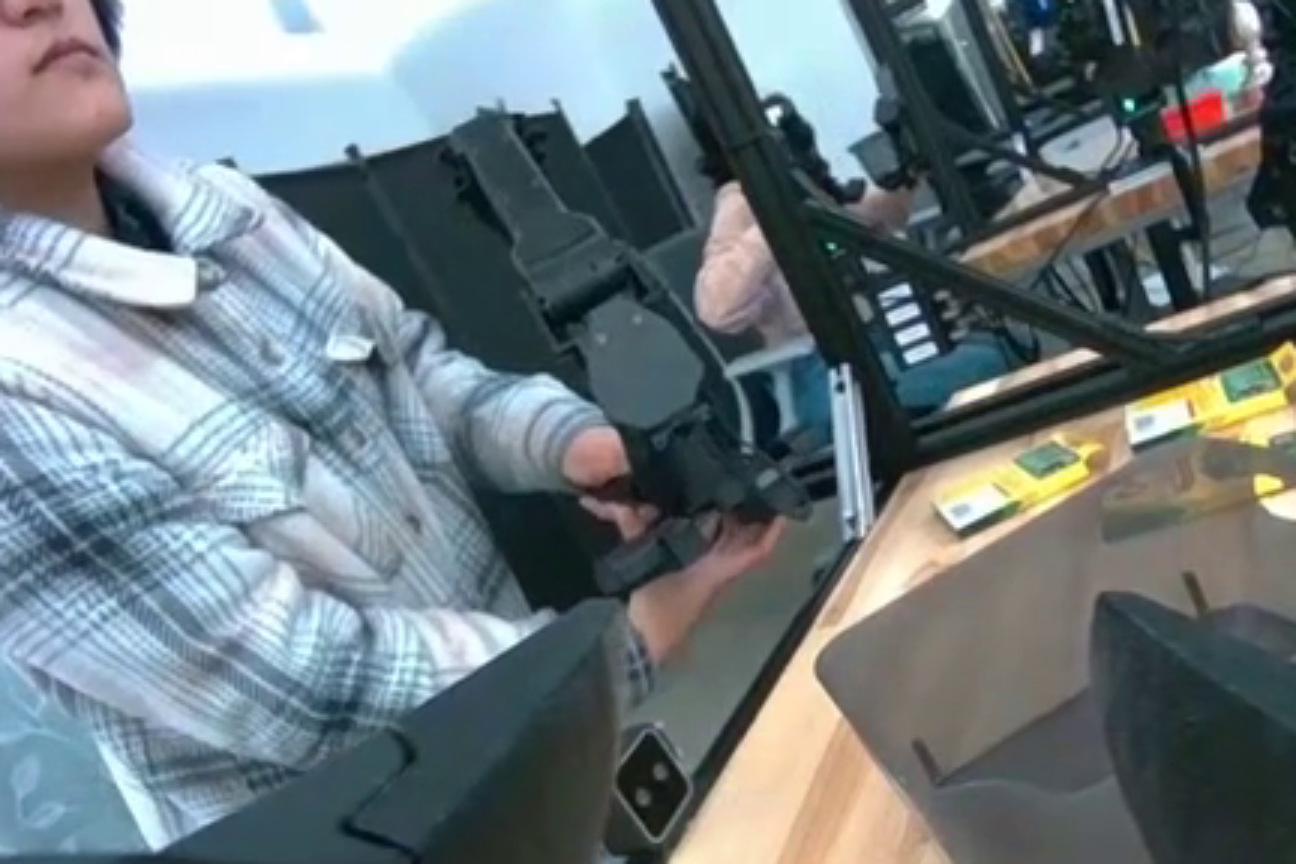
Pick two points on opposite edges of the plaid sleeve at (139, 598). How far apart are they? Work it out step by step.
Real size ≈ 11.5 cm
Endpoints: (93, 696), (190, 493)
Apparent size = √((190 − 93)² + (696 − 493)²) = 225 px
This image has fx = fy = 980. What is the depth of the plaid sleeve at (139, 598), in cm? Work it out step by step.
Distance from the camera = focal length × real size / apparent size = 980 × 11.5 / 225 = 50.1 cm
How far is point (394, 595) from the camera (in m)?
0.659
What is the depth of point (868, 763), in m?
0.469
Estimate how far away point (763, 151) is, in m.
0.738
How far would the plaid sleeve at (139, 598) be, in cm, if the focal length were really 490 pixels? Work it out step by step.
Distance from the camera = focal length × real size / apparent size = 490 × 11.5 / 225 = 25.0 cm
